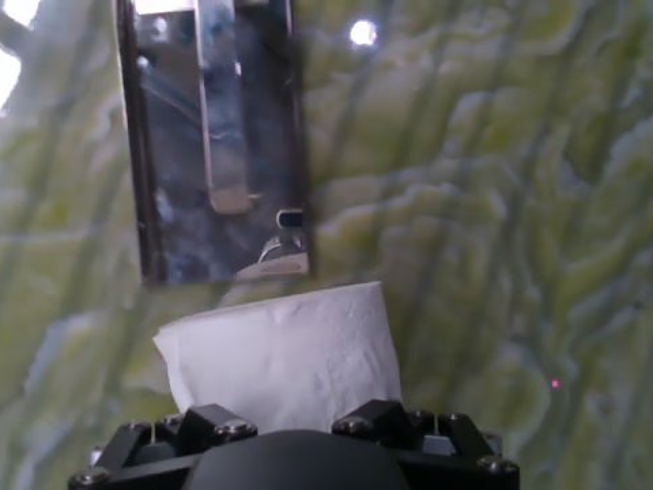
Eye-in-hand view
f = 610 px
How far is the point at (83, 25) from where the picture was taken? -> Approx. 35.6 cm.
Compute the depth of the point at (267, 142) in camera coordinates. -> Approx. 36.9 cm.
Check: the point at (395, 164) nearer than 60 cm to camera? Yes or no? -> Yes.
So how far away from us is the point at (578, 55) in this picture? -> Approx. 39.3 cm.
How far apart are the point at (578, 55) and the point at (614, 249) in real space, point to point? -> Approx. 12.5 cm.
